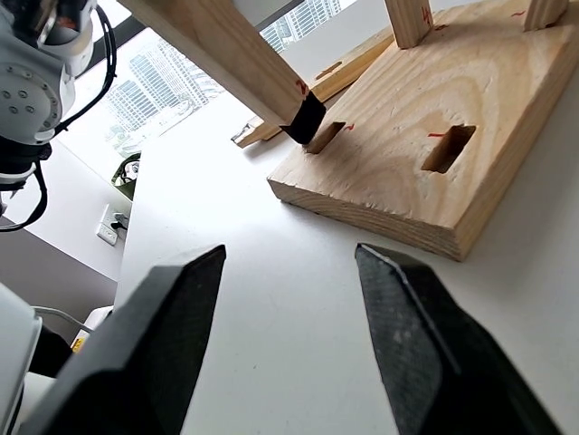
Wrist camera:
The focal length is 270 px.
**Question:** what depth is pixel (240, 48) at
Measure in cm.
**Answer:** approx. 15.6 centimetres

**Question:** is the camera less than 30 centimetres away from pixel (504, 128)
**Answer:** yes

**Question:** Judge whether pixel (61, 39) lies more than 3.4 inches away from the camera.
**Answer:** yes

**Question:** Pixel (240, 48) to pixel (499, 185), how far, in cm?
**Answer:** approx. 15.5 centimetres

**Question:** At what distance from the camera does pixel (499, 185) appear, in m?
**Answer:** approx. 0.134 metres

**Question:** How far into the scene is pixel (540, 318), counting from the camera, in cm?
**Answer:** approx. 10.4 centimetres

